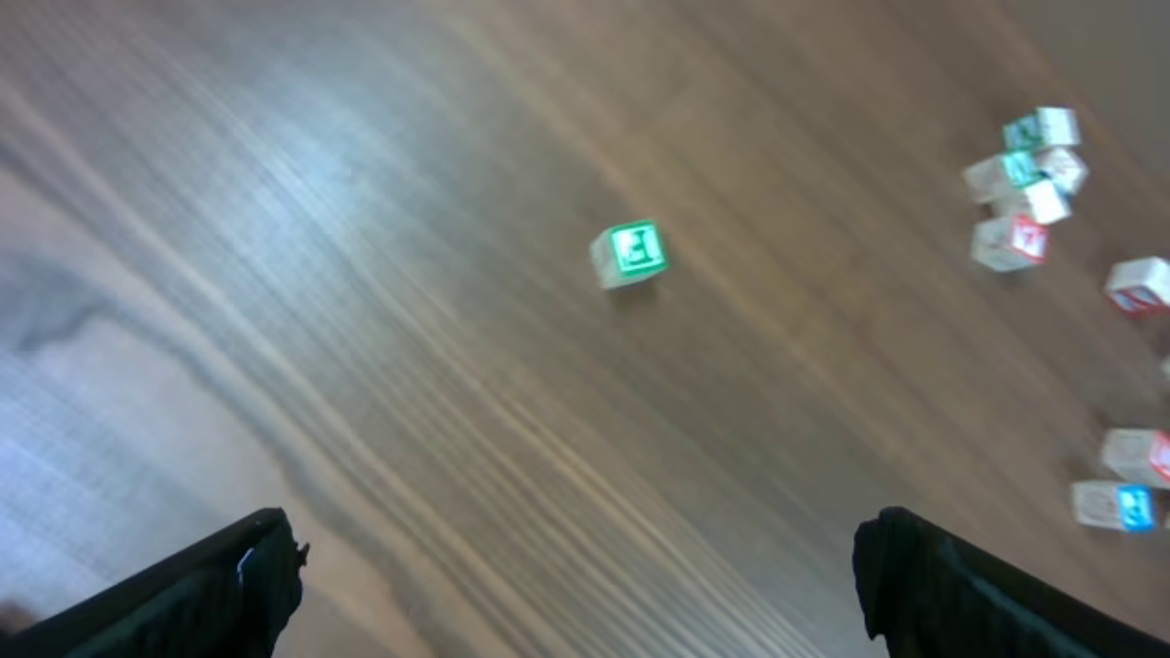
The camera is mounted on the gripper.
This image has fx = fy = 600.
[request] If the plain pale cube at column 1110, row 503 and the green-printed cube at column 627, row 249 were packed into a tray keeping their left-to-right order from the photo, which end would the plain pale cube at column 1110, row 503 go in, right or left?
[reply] right
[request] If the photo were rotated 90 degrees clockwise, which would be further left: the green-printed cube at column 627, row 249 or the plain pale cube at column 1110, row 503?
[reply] the plain pale cube
